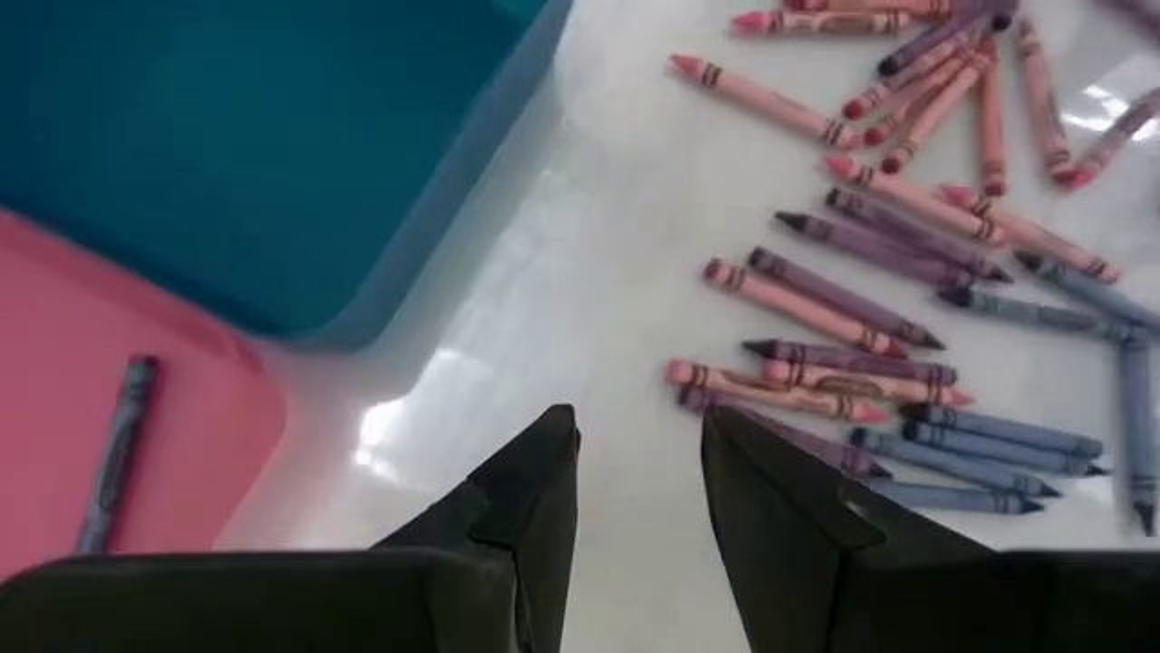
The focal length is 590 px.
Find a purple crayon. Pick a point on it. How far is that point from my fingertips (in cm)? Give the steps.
Where the fingertips would meet: pixel (638, 437), depth ≈ 11.0 cm
Purple crayon: pixel (780, 269), depth ≈ 25.1 cm
Ahead = object depth - fingertip depth = 25.1 - 11.0 = 14.1 cm
Right of the fingertips ≈ 7.4 cm
Down from the fingertips ≈ -4.7 cm
Straight-line distance = √(ahead² + right² + down²) = √(14.1² + 7.4² + (-4.7)²) = 16.6 cm
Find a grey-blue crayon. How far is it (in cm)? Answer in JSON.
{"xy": [972, 470], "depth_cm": 24.0}
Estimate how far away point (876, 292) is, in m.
0.260
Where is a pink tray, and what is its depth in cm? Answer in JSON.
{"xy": [86, 316], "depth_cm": 19.8}
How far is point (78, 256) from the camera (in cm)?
19.7
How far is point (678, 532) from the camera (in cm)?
21.3
